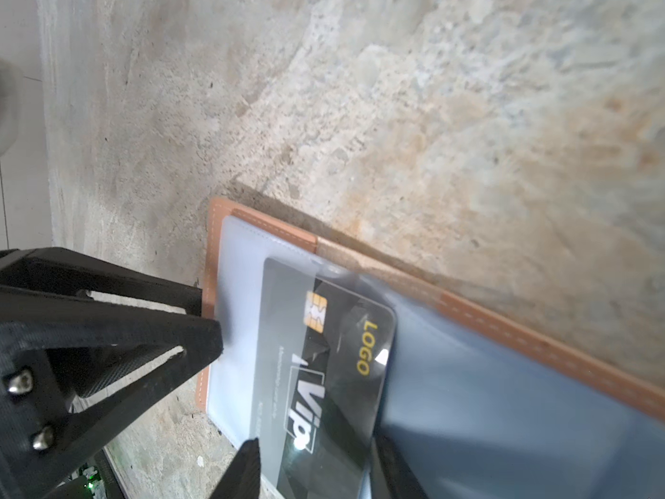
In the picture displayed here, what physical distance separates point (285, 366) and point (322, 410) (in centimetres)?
2.1

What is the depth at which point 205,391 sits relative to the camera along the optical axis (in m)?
0.16

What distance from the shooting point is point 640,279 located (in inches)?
2.49

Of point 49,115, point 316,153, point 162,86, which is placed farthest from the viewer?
point 49,115

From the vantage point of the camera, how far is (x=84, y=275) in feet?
0.48

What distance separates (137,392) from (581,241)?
15.7cm

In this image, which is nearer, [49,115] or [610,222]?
[610,222]

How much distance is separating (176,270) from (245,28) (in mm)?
123

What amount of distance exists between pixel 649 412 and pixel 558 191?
0.139 ft

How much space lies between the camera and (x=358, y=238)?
0.10 meters

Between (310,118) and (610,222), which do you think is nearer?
(610,222)

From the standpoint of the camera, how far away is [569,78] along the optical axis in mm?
70

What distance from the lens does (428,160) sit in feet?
0.29

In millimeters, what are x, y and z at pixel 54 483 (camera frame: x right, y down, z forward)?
(-107, 84, 111)

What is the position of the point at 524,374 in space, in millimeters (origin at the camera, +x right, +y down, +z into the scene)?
(43, 27, 73)

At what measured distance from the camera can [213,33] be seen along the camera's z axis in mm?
150

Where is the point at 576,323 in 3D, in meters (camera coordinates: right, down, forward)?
(0.051, 0.015, 0.069)

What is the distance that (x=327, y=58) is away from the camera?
109 millimetres

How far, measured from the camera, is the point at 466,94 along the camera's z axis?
0.08 metres

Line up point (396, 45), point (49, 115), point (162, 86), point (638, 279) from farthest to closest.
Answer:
1. point (49, 115)
2. point (162, 86)
3. point (396, 45)
4. point (638, 279)

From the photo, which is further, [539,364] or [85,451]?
[85,451]

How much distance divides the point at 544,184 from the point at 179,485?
261 mm

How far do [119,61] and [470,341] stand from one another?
27.2 centimetres
